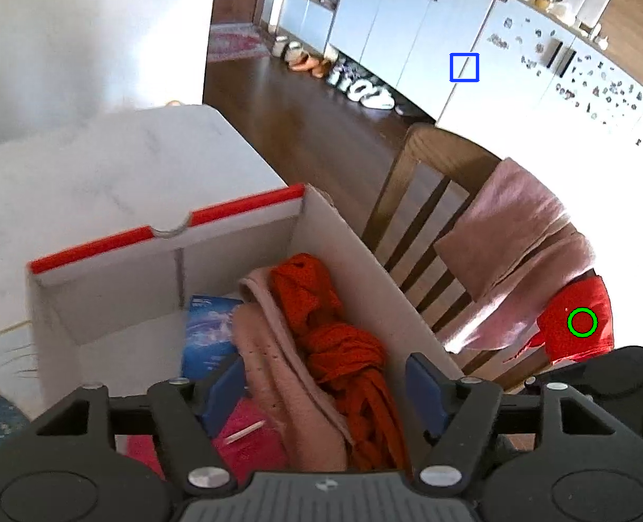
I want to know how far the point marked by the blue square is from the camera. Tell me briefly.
Depth: 1683 millimeters.
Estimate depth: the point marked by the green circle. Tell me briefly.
Approximately 447 millimeters.
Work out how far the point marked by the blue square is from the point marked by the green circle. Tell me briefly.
approx 1650 millimeters
